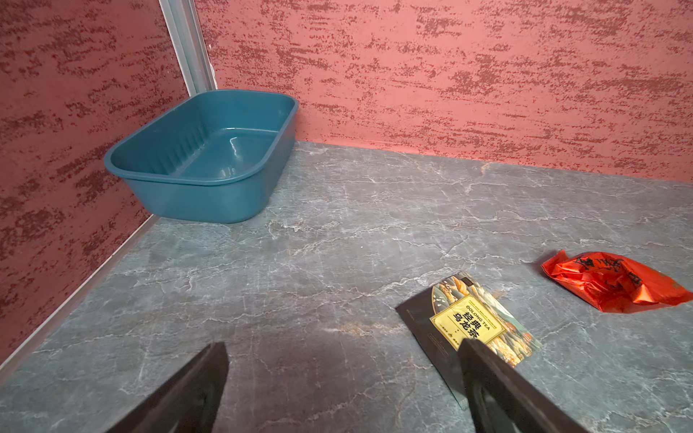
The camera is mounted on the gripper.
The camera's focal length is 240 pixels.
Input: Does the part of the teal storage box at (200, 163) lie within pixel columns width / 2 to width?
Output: No
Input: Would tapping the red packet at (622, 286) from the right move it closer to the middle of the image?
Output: Yes
